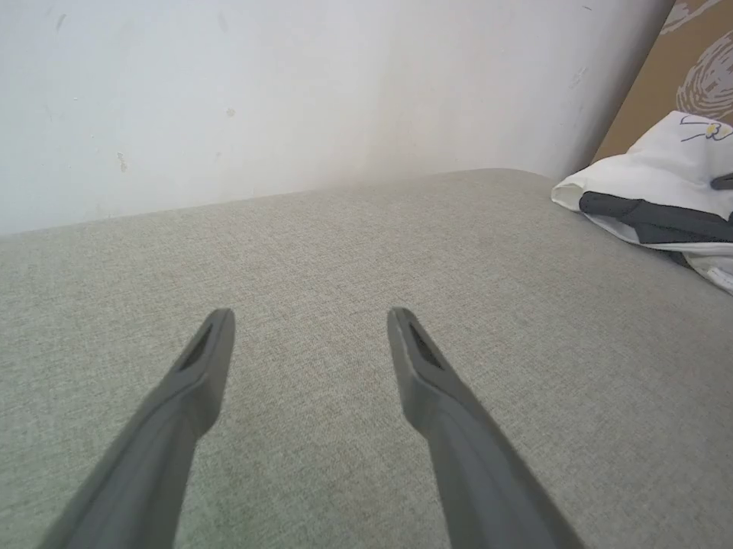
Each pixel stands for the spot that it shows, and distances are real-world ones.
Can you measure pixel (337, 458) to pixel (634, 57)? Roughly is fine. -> 115 cm
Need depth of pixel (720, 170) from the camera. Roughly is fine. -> 36 cm
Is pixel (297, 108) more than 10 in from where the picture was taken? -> yes
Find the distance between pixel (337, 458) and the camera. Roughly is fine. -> 13 cm
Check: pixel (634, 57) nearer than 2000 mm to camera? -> yes
